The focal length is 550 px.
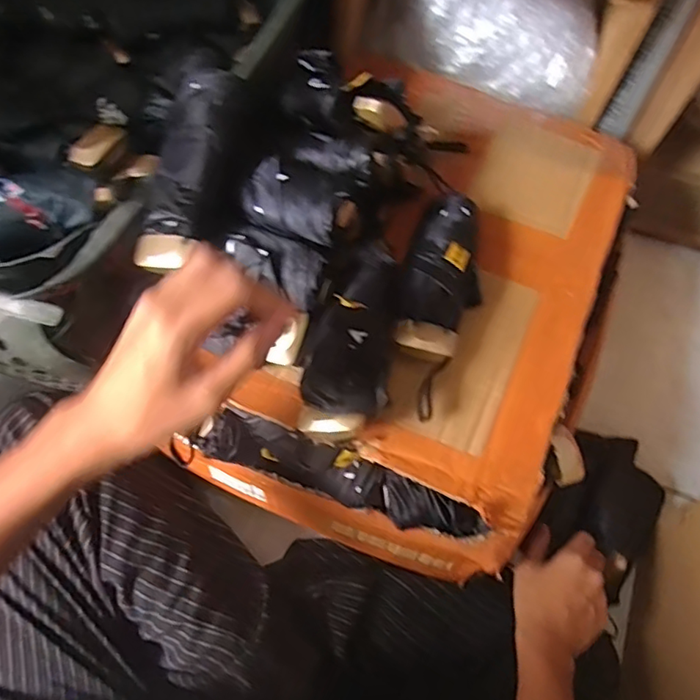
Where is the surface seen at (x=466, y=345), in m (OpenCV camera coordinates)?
(0.102, -0.004, 0.485)

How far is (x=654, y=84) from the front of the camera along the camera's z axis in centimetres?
70.9

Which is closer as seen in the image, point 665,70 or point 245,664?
point 245,664

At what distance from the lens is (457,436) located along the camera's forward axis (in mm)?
442

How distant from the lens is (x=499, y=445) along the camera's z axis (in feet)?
1.44

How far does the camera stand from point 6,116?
1.676ft

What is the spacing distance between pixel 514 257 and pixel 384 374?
206mm

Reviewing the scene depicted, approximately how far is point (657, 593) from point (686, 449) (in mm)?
269

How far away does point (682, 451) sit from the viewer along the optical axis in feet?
2.52

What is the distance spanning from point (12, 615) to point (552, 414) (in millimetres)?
486

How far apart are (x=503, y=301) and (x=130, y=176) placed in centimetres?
35.6

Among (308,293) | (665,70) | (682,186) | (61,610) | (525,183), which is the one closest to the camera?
(308,293)

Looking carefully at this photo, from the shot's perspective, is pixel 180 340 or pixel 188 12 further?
pixel 188 12

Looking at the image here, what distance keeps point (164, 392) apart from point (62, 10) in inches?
21.87

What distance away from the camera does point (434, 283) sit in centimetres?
47.0

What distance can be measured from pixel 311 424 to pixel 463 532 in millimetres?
181

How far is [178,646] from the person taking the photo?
1.651 ft

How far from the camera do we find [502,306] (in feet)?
1.65

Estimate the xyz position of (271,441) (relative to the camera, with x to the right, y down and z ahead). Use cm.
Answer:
(-6.6, 7.8, 46.9)

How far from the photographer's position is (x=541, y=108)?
2.446 feet

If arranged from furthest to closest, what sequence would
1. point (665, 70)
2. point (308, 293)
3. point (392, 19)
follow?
point (392, 19), point (665, 70), point (308, 293)

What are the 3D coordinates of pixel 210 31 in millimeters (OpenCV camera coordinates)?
(-166, -381, 661)

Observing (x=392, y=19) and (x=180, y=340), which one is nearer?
(x=180, y=340)
